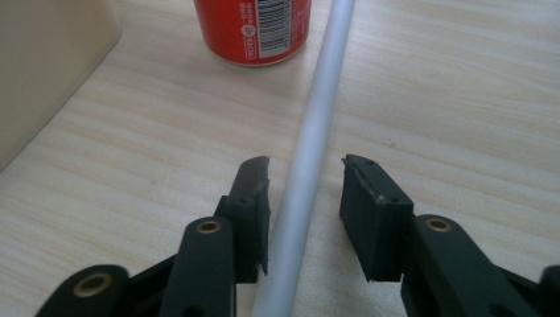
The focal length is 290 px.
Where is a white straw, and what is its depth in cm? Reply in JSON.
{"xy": [279, 284], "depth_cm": 9.9}
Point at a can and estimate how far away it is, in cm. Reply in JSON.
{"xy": [255, 29], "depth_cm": 12.3}
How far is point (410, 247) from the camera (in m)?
0.067
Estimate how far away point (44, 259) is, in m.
0.103
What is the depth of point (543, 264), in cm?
10.2
